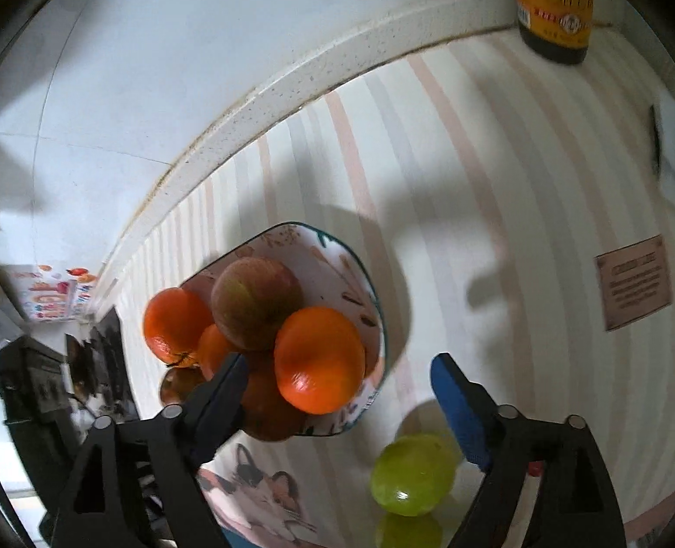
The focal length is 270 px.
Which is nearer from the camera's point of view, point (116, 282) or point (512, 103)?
point (512, 103)

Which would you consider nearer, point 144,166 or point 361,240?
point 361,240

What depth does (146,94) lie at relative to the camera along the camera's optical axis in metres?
0.151

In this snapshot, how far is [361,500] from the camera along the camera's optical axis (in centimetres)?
17.7

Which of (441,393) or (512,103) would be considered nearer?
(441,393)

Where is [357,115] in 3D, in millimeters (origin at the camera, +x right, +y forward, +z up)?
(16, 193, 130)

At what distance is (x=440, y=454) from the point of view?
12.1 centimetres

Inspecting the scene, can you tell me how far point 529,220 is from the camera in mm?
133

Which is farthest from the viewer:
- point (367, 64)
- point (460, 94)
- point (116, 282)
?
point (116, 282)

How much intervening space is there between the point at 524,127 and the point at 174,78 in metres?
0.271

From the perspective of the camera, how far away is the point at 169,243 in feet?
1.101

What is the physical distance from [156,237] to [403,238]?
1.265ft

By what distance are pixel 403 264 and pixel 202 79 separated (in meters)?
0.226

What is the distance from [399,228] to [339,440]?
17.2cm

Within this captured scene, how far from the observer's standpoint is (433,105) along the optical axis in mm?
163

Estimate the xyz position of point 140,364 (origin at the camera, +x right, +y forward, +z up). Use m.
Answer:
(-0.397, 0.413, -0.177)

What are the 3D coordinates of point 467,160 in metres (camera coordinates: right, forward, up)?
(0.086, 0.153, 0.076)

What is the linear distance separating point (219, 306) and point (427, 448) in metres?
0.156

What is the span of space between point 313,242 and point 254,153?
0.142m

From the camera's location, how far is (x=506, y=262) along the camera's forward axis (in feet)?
0.463

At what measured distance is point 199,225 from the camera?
11.55 inches

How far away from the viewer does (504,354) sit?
0.138 meters

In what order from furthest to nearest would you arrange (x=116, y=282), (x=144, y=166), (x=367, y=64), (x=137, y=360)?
1. (x=116, y=282)
2. (x=137, y=360)
3. (x=144, y=166)
4. (x=367, y=64)
